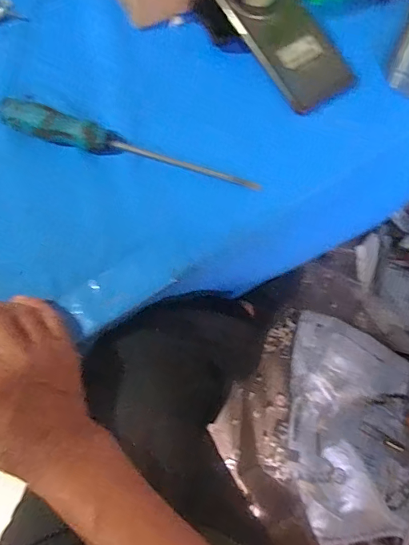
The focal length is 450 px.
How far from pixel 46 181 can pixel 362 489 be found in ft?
2.594

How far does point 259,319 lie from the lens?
812 millimetres

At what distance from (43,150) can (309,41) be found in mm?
283

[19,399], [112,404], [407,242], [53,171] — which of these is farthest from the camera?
[407,242]

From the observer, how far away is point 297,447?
90.7 centimetres

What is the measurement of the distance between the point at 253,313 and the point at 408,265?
1.180 ft

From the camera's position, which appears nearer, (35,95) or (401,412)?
(35,95)

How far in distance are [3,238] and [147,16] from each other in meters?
0.279

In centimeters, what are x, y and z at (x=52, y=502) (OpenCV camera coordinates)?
(-10.7, 16.2, 32.3)

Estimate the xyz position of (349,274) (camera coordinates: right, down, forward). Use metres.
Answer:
(0.330, 0.004, 1.003)

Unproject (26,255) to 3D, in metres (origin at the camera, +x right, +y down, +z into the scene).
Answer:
(-0.160, -0.015, 0.411)

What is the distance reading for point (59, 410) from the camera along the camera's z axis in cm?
33.9

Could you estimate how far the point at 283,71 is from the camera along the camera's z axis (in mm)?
441

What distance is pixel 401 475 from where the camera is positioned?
34.06 inches

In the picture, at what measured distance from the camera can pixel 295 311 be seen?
100.8cm

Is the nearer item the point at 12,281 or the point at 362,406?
the point at 12,281

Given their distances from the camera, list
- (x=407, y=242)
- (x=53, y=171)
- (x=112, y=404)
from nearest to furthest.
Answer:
(x=112, y=404)
(x=53, y=171)
(x=407, y=242)

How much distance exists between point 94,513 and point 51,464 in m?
0.047

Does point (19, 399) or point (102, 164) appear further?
point (102, 164)

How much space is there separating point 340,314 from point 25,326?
2.617 feet

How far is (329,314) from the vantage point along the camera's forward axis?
1022 mm

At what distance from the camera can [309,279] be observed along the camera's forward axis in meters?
1.032

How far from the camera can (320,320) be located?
0.998 meters
